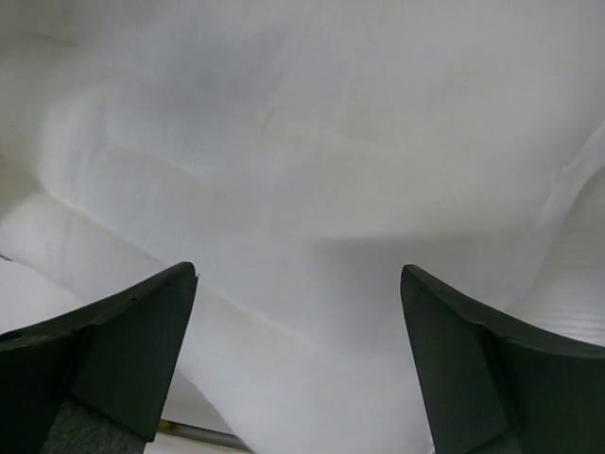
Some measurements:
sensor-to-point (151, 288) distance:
11.2 cm
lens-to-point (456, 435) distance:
9.4 cm
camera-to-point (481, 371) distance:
8.0 cm
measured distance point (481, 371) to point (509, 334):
1.0 cm
